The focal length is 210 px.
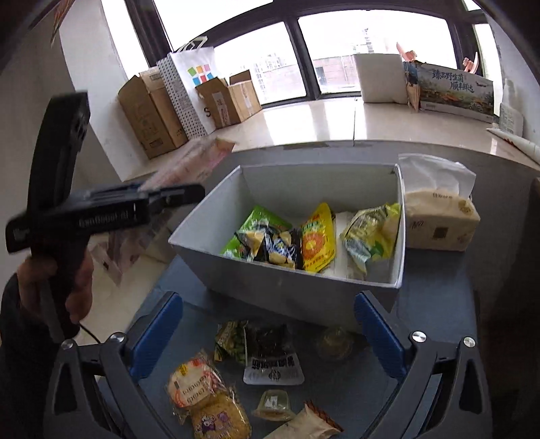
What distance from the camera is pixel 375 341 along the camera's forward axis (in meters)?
0.078

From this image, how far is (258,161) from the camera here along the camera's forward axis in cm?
44.0

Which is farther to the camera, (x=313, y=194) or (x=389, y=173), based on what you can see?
(x=313, y=194)

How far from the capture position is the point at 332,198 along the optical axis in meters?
0.335

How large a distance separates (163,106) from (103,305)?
973 mm

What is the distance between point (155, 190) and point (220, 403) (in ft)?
0.791

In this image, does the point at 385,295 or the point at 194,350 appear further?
the point at 194,350

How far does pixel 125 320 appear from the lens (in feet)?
2.208

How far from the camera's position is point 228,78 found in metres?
0.780

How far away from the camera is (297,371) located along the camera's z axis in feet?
0.689

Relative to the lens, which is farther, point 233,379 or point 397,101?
point 397,101

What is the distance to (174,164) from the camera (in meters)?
0.174

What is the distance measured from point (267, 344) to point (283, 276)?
0.125 meters

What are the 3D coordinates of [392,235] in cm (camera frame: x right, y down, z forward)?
(14.7, 0.1, 21.0)

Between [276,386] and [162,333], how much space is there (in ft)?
0.632

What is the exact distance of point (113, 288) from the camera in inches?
33.16

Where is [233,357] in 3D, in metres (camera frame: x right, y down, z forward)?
(-0.043, 0.163, 0.240)

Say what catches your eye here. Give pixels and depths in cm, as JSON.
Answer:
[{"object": "beige tissue pack", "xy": [438, 220], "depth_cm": 21.6}, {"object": "blue-grey cloth tabletop", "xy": [431, 304], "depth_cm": 20.3}, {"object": "dark pouch", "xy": [273, 354], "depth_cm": 23.5}, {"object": "brown cardboard cartons", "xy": [148, 111], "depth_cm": 64.1}]
